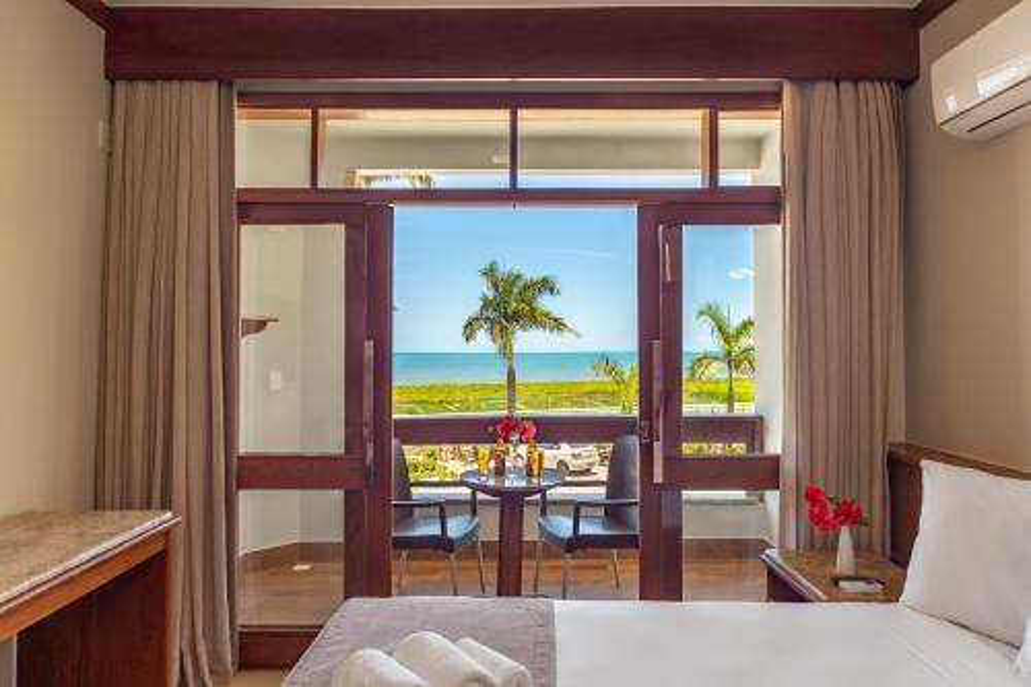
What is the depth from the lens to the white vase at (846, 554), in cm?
264.3
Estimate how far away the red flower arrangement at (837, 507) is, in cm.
268.2
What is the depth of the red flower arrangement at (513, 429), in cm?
432.4
